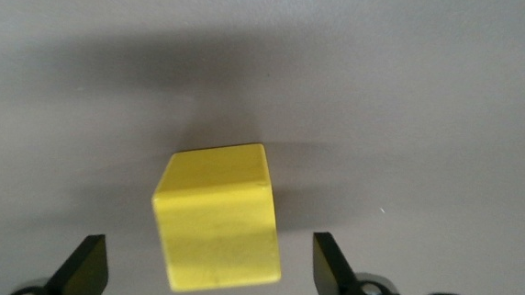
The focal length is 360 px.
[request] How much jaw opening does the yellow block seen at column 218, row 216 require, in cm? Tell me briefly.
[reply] The yellow block seen at column 218, row 216 is approximately 5.1 cm in width.
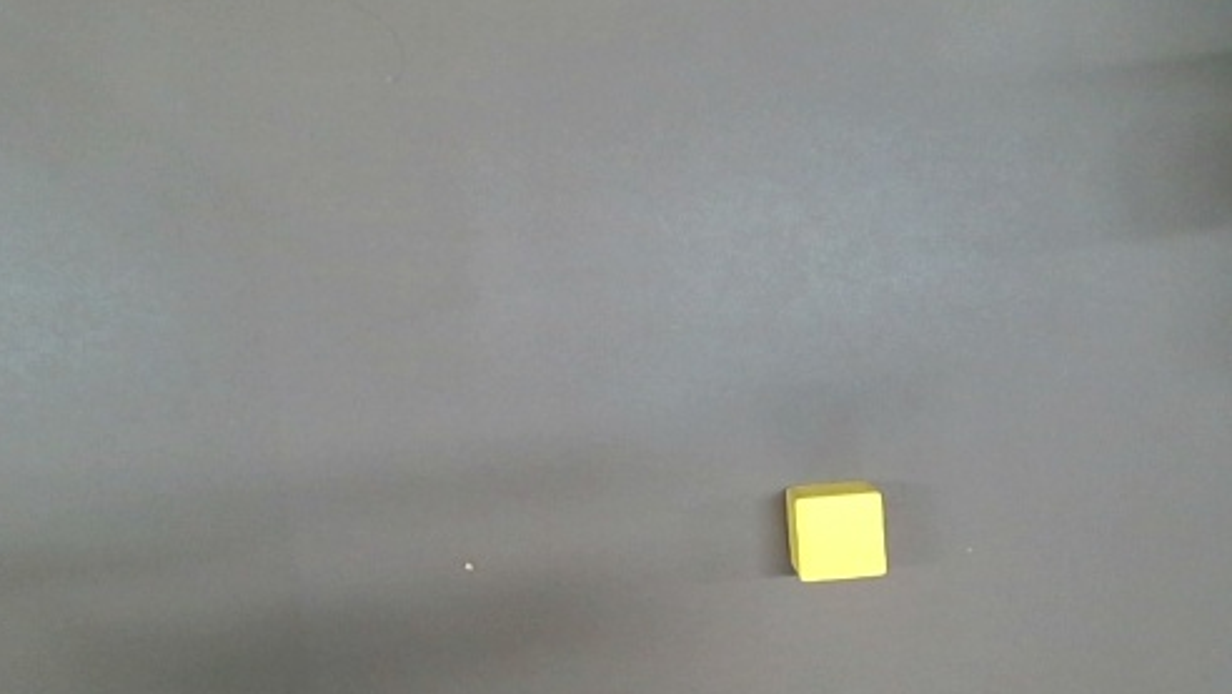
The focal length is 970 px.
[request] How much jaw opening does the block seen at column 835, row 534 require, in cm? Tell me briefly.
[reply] The block seen at column 835, row 534 is approximately 5.5 cm in width.
